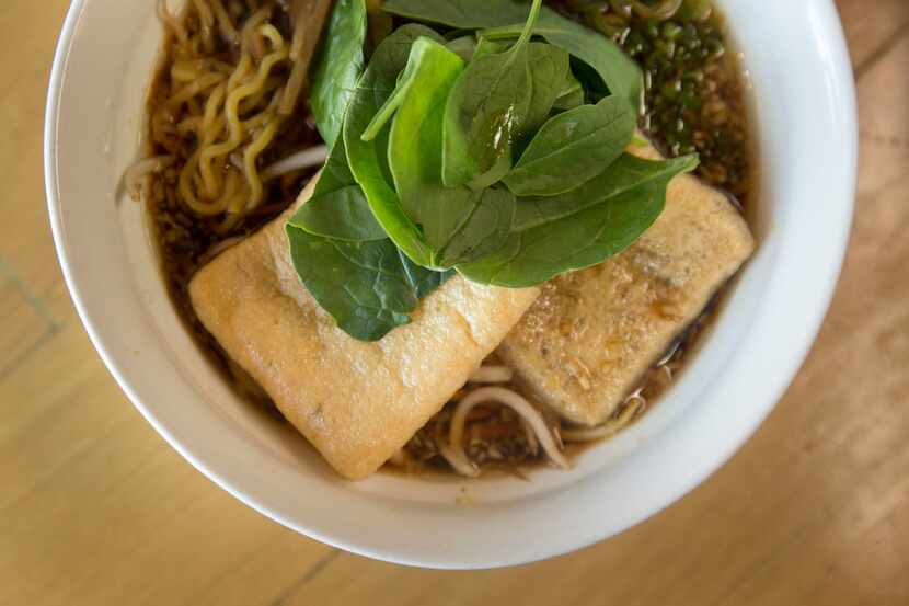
The camera is separated from the golden fried tofu at x=337, y=363 by 28 cm.
The camera is separated from the spinach leaf at x=377, y=147 by 25 cm.
The range from the camera to the green leafy garnish at x=580, y=224 is 27 cm.
From the camera's viewpoint, the closer of the bean sprout at x=515, y=406 and point x=447, y=127 is point x=447, y=127.
From the lens, point x=878, y=507 is about 31 cm away.
Measured from the camera, point x=27, y=308 is 31 cm away.
The distance from the camera to point x=216, y=26 comes out to 30 cm.
